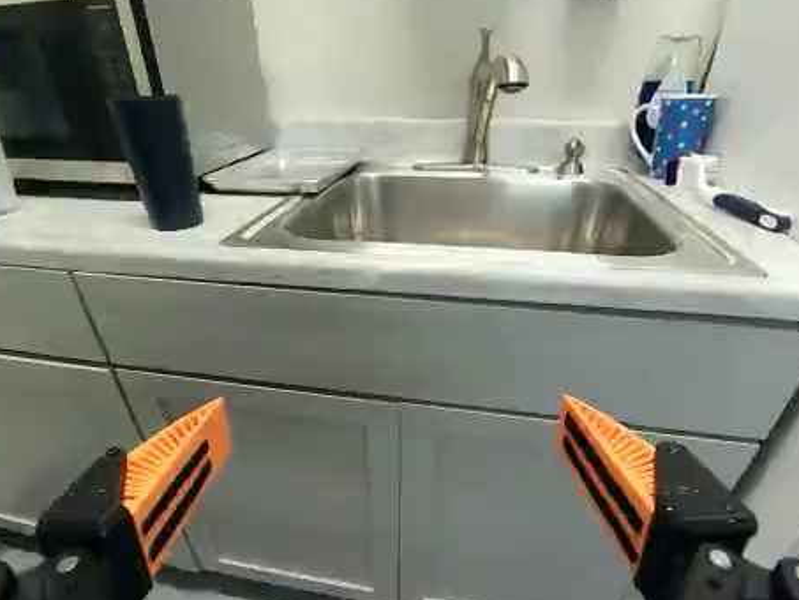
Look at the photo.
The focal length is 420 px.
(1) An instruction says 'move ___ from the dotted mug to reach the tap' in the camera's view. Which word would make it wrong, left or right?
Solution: right
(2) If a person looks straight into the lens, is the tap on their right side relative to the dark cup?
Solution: no
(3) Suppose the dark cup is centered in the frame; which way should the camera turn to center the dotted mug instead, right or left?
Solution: right
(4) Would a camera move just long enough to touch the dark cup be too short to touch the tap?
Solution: yes
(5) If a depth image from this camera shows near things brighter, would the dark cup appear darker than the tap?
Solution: no
